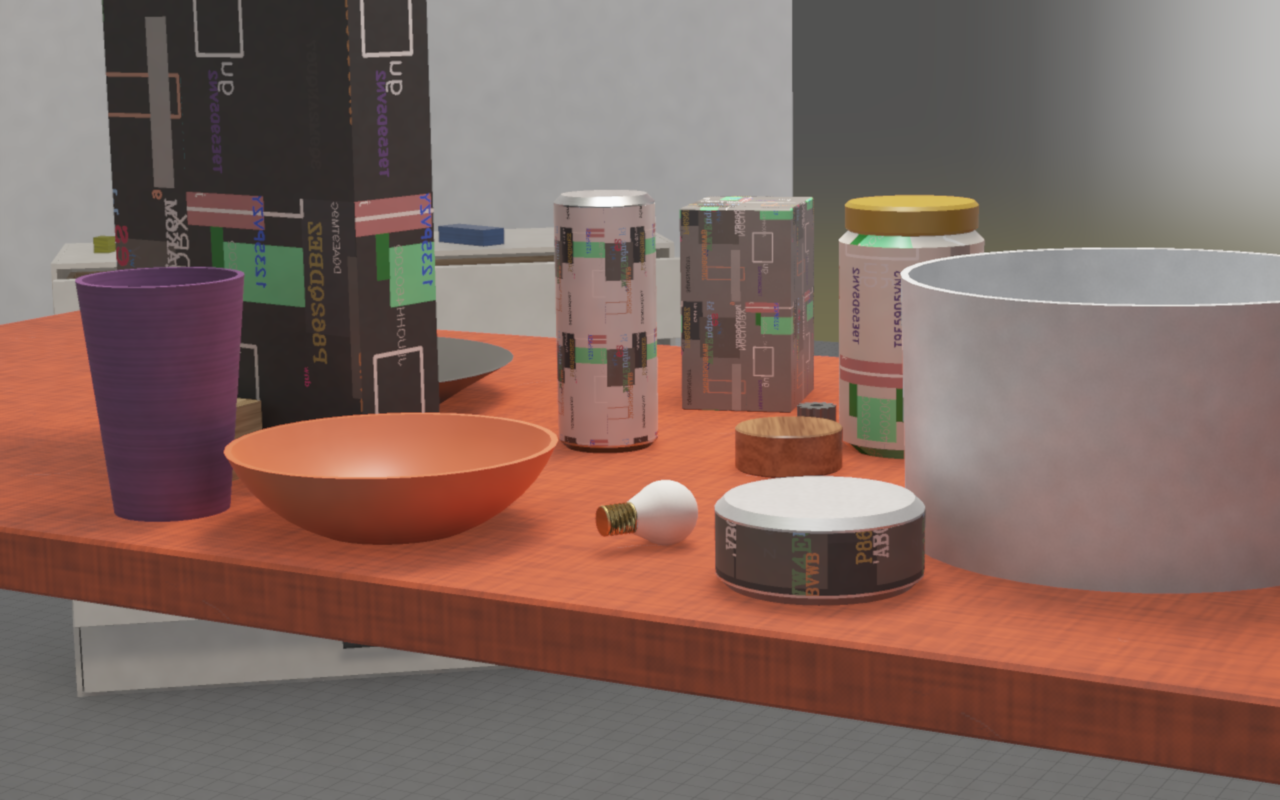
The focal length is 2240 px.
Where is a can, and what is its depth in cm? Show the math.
Position in the image: (606, 320)
Edge pixels: (603, 190), (609, 453)
Size in the image = √((609 - 603)² + (453 - 190)²) = 263 px
True size ≈ 13.7 cm
Depth = focal length × true size / size in the image = 2240 × 13.7 / 263 = 116.7 cm
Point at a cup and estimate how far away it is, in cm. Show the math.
Position in the image: (165, 385)
Edge pixels: (94, 394), (236, 394)
Size in the image = 236 - 94 = 142 px
True size ≈ 6.4 cm
Depth = focal length × true size / size in the image = 2240 × 6.4 / 142 = 101.0 cm
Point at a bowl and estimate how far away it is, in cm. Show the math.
Position in the image: (392, 455)
Edge pixels: (239, 479), (536, 479)
Size in the image = 536 - 239 = 297 px
True size ≈ 12.9 cm
Depth = focal length × true size / size in the image = 2240 × 12.9 / 297 = 97.3 cm
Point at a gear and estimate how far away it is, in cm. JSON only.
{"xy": [818, 410], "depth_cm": 123.5}
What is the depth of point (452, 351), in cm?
139.9
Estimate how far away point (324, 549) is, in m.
0.979
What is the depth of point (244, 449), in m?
1.024
